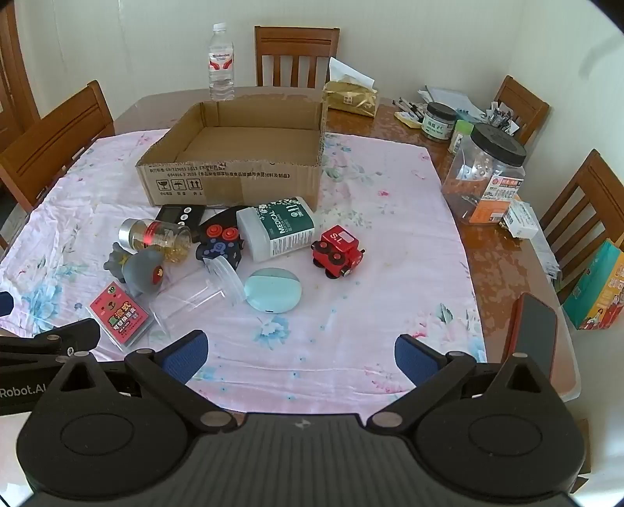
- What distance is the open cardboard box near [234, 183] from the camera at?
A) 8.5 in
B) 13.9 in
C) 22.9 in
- B
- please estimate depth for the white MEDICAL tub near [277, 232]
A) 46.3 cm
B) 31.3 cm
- B
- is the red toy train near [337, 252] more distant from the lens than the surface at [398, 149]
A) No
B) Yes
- A
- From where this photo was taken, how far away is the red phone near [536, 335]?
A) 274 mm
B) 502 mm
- A
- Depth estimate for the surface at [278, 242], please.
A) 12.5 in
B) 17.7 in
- A
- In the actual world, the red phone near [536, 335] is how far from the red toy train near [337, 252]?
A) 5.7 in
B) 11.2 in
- B
